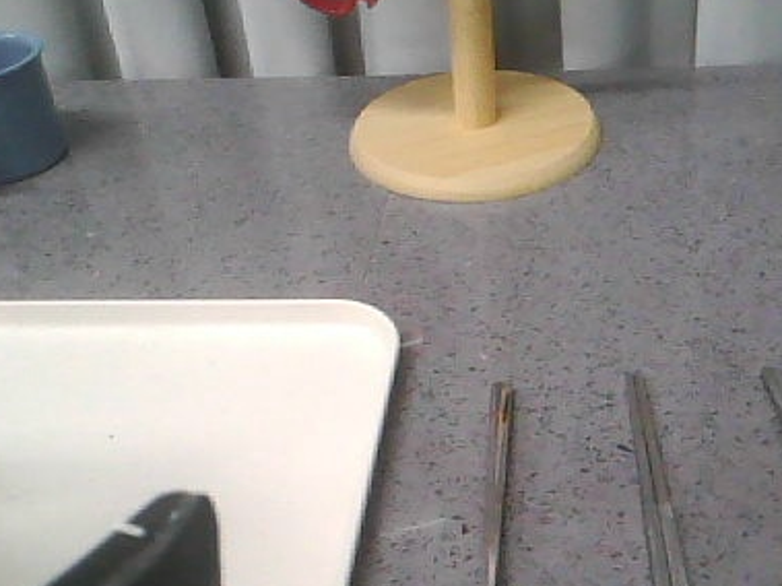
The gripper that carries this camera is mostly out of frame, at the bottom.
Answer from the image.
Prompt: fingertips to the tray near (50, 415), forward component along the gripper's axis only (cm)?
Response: Around 27.6 centimetres

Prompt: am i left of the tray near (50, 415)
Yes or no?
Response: No

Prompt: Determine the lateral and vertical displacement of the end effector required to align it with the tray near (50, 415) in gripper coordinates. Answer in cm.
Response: Left 18.8 centimetres; down 13.0 centimetres

